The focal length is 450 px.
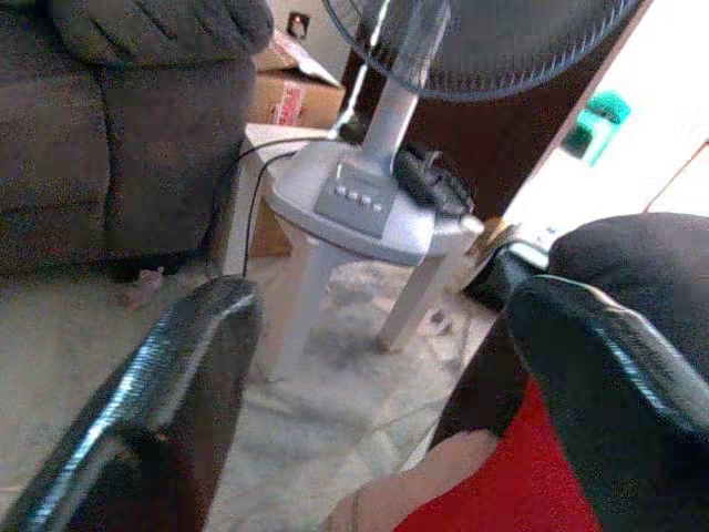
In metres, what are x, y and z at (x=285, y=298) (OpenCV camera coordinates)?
(-0.121, 0.058, 0.726)

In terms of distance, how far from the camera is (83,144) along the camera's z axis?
62.7 cm

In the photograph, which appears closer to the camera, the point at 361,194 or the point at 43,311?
the point at 361,194

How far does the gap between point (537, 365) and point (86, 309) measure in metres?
0.908

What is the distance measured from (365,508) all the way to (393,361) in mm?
433

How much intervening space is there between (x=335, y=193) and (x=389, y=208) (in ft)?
0.274

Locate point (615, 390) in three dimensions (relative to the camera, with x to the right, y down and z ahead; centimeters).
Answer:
(3.9, 1.9, 6.6)

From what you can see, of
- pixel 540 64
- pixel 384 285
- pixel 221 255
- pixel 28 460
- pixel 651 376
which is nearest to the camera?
pixel 651 376

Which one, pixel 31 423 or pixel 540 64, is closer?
pixel 540 64

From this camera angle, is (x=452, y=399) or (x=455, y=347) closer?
(x=452, y=399)

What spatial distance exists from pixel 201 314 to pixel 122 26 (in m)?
0.633

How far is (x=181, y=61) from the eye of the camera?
0.624 metres

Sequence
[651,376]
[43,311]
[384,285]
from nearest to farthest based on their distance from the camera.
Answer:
[651,376]
[43,311]
[384,285]

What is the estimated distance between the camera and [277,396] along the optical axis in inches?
32.14

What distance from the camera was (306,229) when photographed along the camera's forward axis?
0.619 meters

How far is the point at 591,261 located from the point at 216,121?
60.8cm

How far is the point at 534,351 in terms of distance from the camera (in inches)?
3.67

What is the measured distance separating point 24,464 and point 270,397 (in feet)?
1.193

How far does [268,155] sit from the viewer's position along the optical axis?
0.757 metres

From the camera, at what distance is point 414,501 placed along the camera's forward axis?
19.47 inches

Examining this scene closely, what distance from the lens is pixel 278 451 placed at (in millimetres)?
742

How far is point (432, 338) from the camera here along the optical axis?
106.9cm

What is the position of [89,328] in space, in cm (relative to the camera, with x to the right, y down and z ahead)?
(-48.7, 11.8, 79.2)
